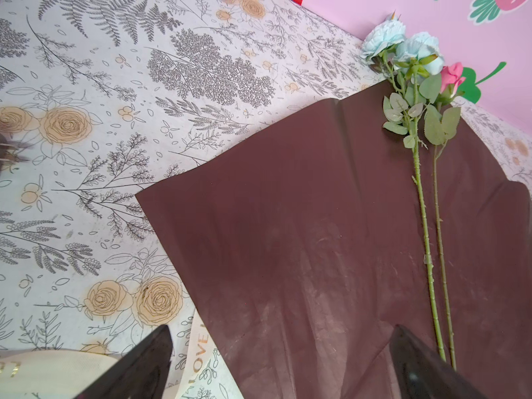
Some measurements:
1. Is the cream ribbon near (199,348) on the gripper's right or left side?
left
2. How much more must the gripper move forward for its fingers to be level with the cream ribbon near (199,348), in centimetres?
6.3
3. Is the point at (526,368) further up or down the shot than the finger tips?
Down.
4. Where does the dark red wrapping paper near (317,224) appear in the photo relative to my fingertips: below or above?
Above.
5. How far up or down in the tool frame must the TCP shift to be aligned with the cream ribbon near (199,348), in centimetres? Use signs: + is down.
10.1
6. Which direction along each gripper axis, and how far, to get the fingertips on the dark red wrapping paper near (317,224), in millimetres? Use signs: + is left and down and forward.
-45, 49, 170
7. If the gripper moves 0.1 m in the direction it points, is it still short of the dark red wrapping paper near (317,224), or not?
Yes.
